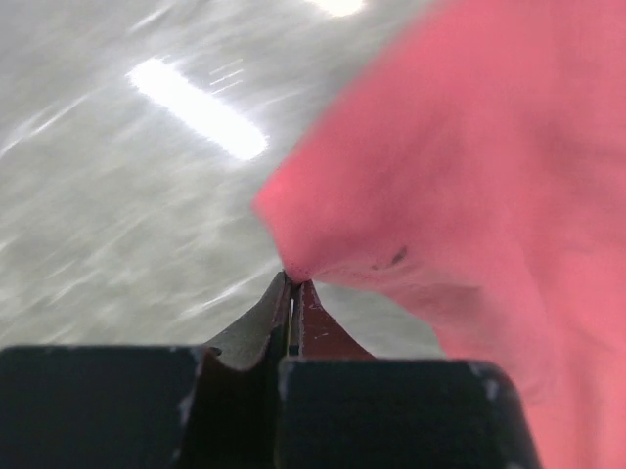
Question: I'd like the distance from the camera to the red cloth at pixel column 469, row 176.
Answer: Roughly 19.3 cm.

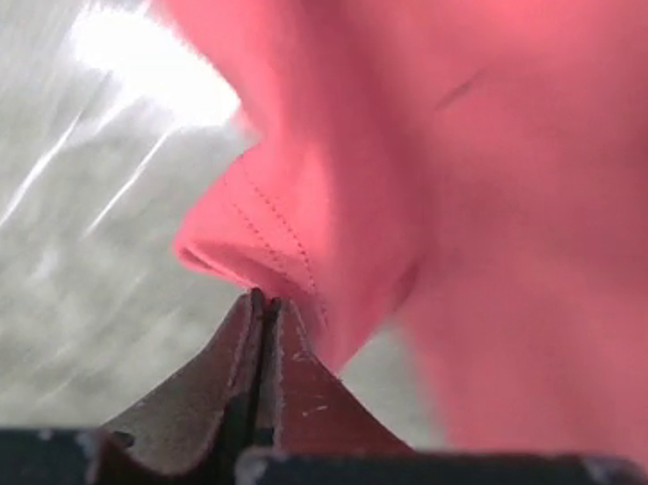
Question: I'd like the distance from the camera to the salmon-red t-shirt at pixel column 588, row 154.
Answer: Roughly 21.8 cm.

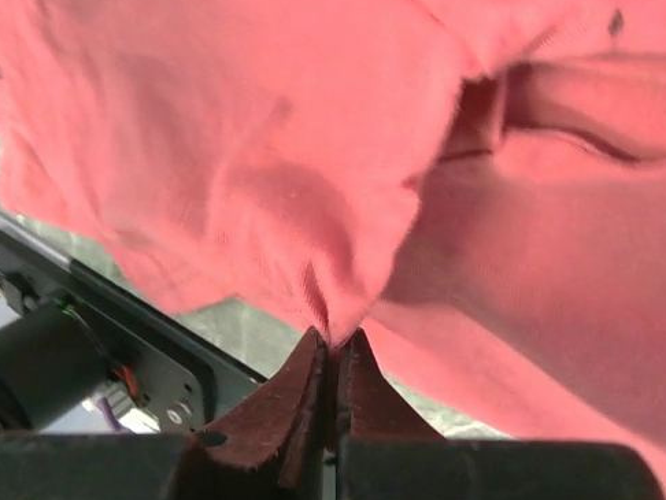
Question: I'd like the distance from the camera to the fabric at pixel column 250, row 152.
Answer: Roughly 16.9 cm.

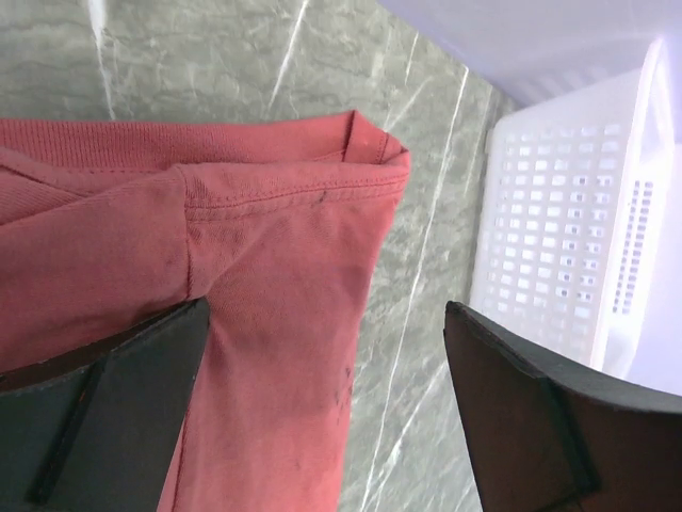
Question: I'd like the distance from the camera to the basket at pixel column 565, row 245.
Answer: Roughly 26.7 cm.

